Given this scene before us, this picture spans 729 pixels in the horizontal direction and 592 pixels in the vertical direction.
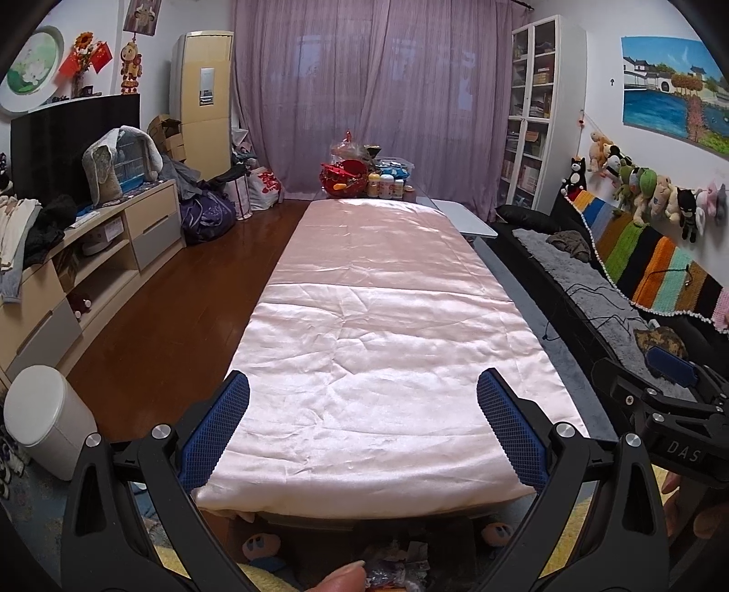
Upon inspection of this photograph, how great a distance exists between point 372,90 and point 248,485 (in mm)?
2523

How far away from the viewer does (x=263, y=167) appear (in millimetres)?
2271

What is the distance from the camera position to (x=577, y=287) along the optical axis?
3.389 feet

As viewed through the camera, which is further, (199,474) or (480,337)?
(480,337)

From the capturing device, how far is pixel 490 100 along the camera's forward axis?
1.896 meters

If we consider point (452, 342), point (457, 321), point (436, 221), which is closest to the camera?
point (452, 342)

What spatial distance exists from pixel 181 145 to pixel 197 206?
21.42 inches

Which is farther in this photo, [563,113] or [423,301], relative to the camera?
[563,113]

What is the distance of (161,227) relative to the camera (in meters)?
1.288

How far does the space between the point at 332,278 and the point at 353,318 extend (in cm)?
13.7

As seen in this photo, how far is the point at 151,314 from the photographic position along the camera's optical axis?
3.369 ft

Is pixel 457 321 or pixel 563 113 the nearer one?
pixel 457 321

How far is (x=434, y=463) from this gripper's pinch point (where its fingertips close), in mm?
230

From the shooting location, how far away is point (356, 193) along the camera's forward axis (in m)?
1.154

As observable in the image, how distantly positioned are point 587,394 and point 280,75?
115.99 inches

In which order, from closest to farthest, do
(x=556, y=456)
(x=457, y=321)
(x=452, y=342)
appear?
(x=556, y=456) < (x=452, y=342) < (x=457, y=321)

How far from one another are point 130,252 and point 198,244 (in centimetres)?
56.5

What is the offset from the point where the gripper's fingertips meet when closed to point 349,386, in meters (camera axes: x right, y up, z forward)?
(-0.021, -0.092, 0.238)

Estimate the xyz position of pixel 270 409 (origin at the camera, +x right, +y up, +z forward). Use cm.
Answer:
(-12.2, -14.8, 32.4)

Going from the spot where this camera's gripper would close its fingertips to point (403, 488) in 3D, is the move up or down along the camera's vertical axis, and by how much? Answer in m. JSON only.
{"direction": "down", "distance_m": 0.176}

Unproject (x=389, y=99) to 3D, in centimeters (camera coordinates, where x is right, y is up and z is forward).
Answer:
(20.1, 163.2, 194.4)

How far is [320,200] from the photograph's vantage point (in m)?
1.087

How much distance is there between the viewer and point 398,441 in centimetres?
30.1

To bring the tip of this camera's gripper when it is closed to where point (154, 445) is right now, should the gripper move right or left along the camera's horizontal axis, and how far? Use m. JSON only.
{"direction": "left", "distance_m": 0.062}

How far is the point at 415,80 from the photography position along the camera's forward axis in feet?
6.044

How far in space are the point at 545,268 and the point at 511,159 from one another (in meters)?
1.380

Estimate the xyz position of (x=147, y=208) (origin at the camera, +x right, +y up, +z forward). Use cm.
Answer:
(-119.0, 46.5, 114.0)
